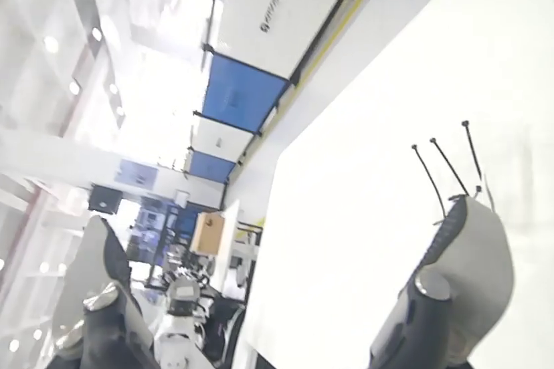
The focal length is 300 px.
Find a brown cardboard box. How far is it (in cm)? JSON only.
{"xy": [208, 228], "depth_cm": 202.5}
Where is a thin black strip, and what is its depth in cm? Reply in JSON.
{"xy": [413, 145], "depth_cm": 39.0}
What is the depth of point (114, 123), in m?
6.560
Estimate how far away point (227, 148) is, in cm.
445.6
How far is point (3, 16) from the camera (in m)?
4.668
